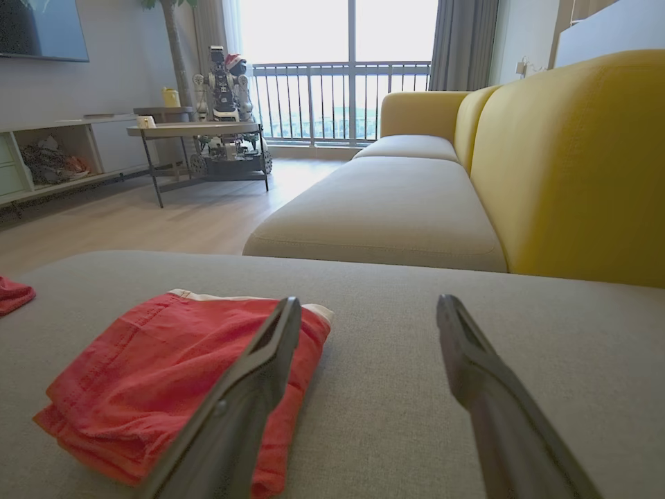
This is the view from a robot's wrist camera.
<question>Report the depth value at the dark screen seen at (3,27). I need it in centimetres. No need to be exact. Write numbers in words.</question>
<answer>Two hundred ten centimetres</answer>
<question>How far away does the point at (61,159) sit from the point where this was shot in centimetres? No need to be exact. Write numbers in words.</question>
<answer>Two hundred forty centimetres</answer>
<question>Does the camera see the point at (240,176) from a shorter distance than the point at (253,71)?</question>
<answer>Yes</answer>
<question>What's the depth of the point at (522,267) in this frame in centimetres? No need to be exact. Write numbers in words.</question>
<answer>Sixty-three centimetres</answer>
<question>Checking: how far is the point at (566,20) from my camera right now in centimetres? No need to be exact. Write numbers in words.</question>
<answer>One hundred forty-seven centimetres</answer>
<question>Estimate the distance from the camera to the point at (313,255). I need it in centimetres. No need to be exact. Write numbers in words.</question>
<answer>Seventy-three centimetres</answer>
